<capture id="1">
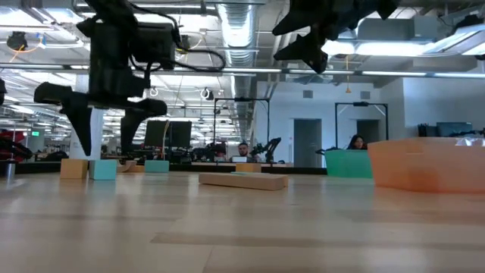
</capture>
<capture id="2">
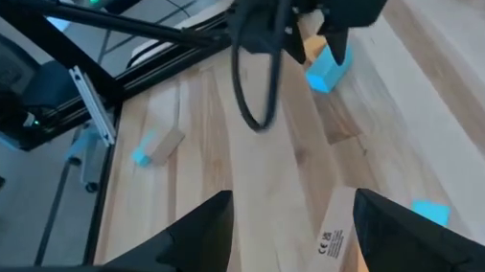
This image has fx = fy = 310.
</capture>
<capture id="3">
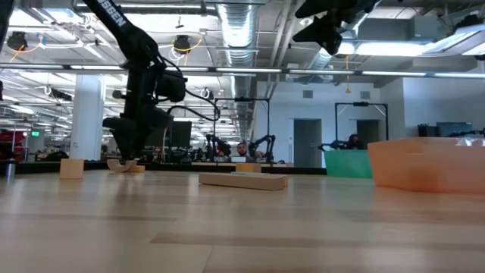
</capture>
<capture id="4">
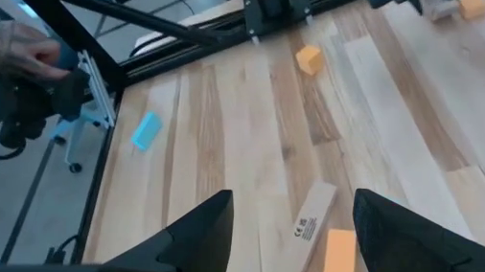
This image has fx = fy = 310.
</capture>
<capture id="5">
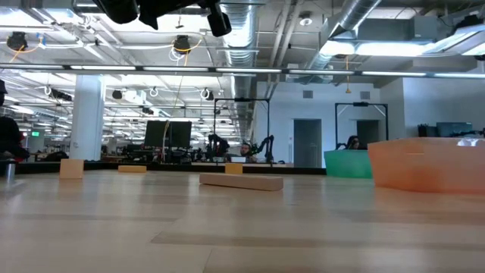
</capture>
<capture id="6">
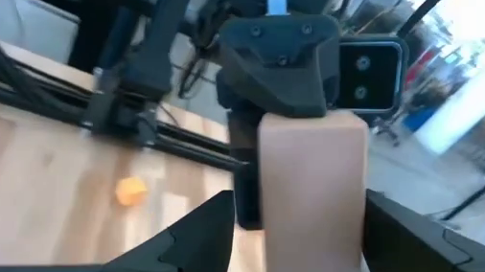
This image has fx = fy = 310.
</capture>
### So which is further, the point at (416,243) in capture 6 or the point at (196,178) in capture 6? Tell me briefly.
That's the point at (196,178) in capture 6.

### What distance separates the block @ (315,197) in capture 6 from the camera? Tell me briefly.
Close to 0.092 m.

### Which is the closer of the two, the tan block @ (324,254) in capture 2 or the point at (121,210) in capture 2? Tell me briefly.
I'd say the tan block @ (324,254) in capture 2.

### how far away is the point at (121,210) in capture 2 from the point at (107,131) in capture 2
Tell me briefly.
It's about 0.181 m.

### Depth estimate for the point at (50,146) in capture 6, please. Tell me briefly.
Its depth is about 0.508 m.

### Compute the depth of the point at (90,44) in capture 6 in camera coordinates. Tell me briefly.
The depth is 0.912 m.

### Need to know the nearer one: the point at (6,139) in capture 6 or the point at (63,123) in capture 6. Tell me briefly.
The point at (6,139) in capture 6 is in front.

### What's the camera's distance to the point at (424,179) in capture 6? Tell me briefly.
3.782 m or so.

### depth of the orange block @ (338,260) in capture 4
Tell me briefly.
It's about 0.305 m away.

